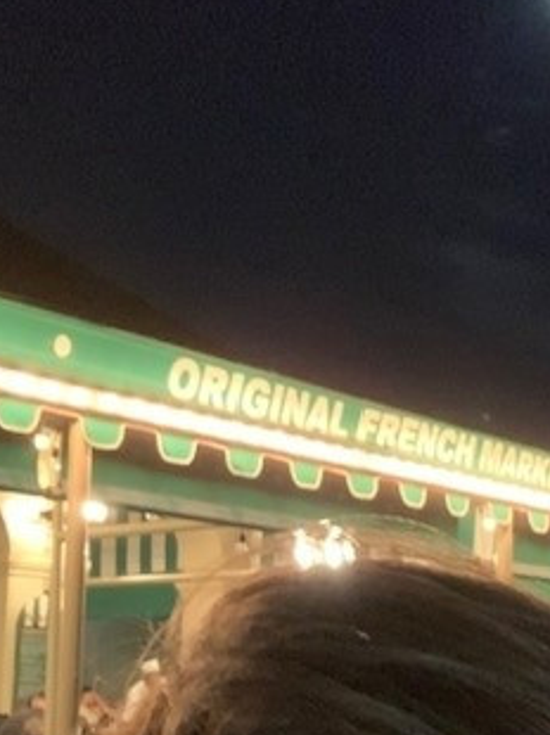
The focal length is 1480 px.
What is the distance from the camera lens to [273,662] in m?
1.22

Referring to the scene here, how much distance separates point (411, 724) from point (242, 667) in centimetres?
17

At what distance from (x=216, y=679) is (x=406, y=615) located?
0.57 ft

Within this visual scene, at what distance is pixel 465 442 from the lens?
900 centimetres

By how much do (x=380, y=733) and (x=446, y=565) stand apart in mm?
241

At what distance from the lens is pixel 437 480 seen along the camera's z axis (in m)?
8.71

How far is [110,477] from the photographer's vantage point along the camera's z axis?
8.91m

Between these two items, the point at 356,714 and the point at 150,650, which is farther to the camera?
the point at 150,650

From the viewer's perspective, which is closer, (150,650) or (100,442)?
(150,650)

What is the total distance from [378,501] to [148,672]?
9.10m

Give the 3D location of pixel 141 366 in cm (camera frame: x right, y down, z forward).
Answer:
(-64, 0, 708)

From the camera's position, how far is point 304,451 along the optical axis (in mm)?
7935

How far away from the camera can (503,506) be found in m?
9.59

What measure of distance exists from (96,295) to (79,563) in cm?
1656

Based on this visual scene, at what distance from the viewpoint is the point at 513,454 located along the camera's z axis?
942 cm

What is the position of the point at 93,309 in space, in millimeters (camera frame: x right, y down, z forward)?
(-2503, -794, 20567)

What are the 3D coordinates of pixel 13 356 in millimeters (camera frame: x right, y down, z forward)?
(-1142, -44, 6487)

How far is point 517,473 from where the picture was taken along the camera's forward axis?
30.9ft

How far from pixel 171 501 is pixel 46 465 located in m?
1.87

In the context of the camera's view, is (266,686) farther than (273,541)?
No

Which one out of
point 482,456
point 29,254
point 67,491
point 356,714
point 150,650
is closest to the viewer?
point 356,714

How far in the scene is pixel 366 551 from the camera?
1.42 m

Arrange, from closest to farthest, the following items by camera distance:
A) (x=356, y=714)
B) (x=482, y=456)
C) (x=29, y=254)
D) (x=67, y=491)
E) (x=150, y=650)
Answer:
1. (x=356, y=714)
2. (x=150, y=650)
3. (x=67, y=491)
4. (x=482, y=456)
5. (x=29, y=254)
